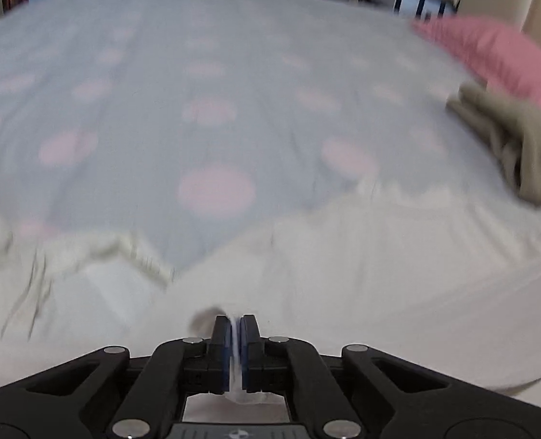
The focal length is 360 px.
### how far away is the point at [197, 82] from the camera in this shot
About 50.3 cm.

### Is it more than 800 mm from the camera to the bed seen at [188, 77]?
no

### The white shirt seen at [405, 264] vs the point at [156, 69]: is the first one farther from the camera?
no

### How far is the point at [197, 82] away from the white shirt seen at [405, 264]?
Roughly 38.9 cm.

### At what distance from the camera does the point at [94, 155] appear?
Its depth is about 35.0 cm.

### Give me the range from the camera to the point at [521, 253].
I'd estimate 35.2 cm.

